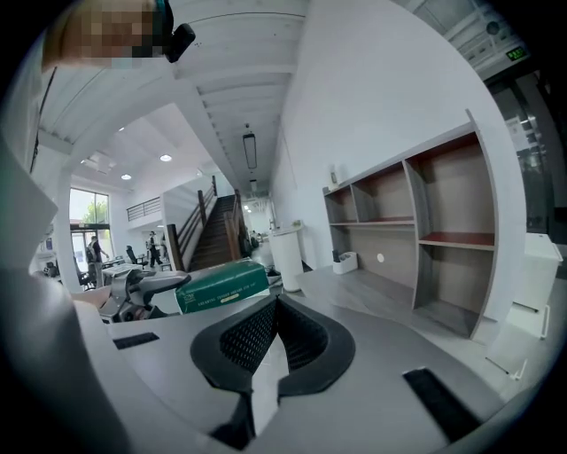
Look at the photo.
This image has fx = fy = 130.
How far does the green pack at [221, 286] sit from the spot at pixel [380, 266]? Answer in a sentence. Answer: From the spot at pixel [380, 266] to the green pack at [221, 286] it is 83.0 centimetres.
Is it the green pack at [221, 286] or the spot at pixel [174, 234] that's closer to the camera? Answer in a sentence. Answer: Weighing the green pack at [221, 286] against the spot at pixel [174, 234] for camera distance, the nearer is the green pack at [221, 286].
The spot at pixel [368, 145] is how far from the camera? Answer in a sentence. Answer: The photo places the spot at pixel [368, 145] at a depth of 58.3 centimetres.
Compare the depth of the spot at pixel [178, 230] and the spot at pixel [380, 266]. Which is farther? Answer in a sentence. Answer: Of the spot at pixel [178, 230] and the spot at pixel [380, 266], the camera is farther from the spot at pixel [178, 230].
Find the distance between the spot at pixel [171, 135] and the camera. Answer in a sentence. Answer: The range from the camera to the spot at pixel [171, 135] is 210.7 centimetres.
